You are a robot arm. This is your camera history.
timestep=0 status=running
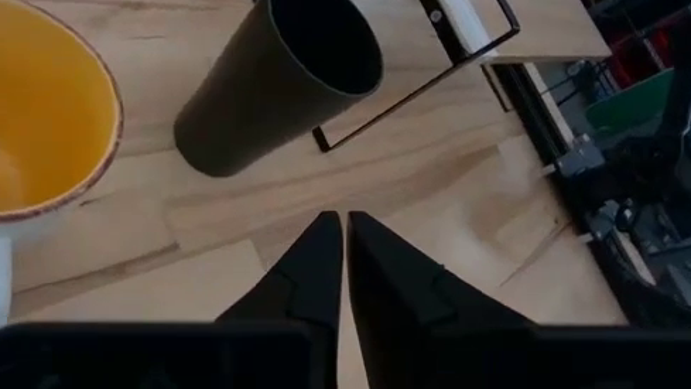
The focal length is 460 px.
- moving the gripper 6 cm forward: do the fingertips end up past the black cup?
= No.
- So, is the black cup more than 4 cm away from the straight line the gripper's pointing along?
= No.
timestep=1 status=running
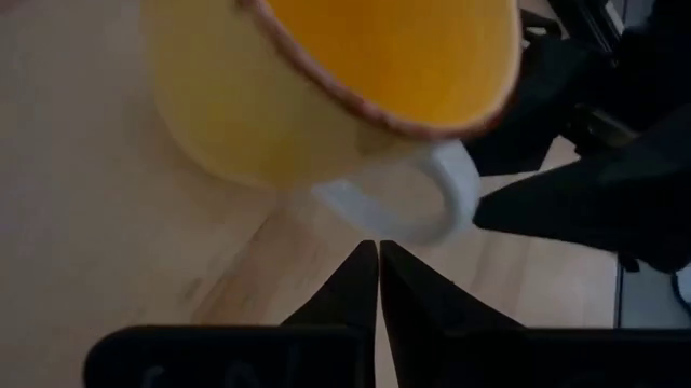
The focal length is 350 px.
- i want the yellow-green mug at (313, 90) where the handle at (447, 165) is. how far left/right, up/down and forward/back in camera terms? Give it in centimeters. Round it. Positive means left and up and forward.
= (-3, -1, 4)
